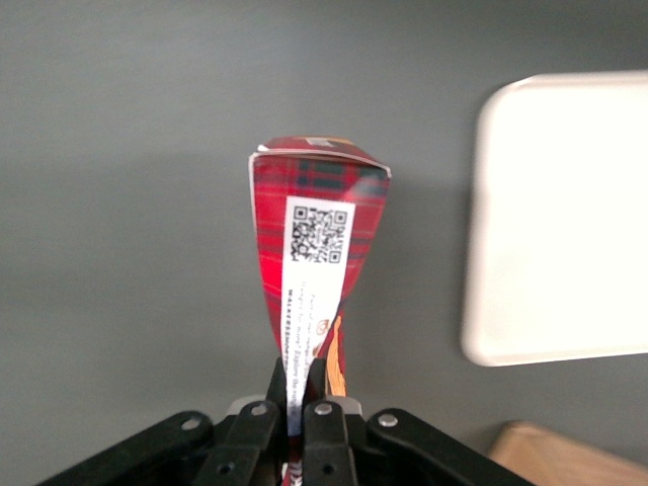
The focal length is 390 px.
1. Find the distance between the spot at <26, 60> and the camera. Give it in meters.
0.279
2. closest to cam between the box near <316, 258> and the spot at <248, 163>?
box near <316, 258>
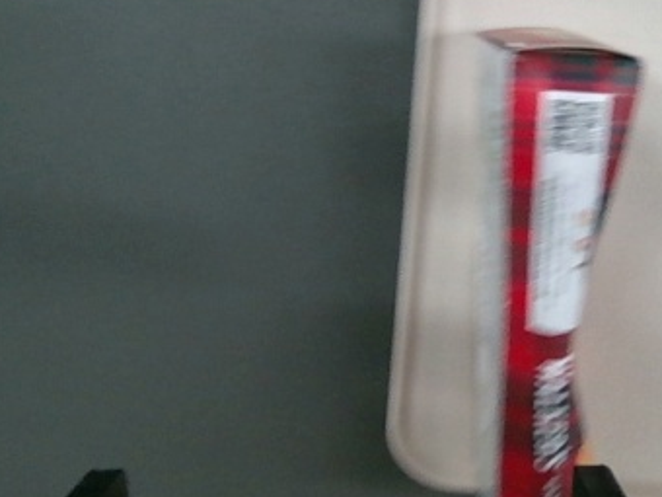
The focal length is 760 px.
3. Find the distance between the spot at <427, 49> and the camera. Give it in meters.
0.309
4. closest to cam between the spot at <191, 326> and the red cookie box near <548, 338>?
red cookie box near <548, 338>
